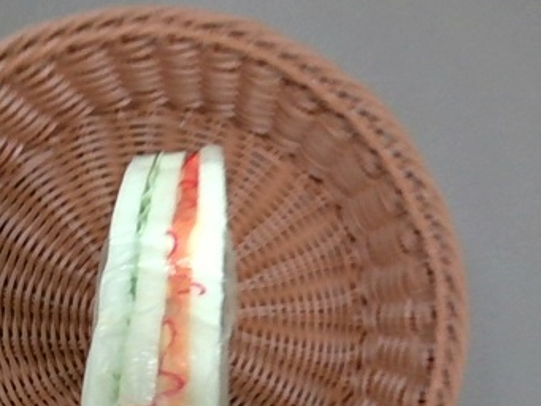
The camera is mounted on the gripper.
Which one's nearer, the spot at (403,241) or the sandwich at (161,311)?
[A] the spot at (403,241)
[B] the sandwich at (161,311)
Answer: [B]
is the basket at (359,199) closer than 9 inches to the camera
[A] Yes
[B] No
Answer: [B]
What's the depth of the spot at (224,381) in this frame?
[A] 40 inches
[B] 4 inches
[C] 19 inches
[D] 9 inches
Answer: [D]
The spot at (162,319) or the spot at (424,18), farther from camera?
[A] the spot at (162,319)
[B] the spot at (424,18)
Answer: [B]
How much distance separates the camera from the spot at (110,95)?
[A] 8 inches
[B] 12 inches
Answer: [B]
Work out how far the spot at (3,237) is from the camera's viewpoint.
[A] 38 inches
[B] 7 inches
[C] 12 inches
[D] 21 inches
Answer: [C]
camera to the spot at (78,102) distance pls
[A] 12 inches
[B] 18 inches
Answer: [A]
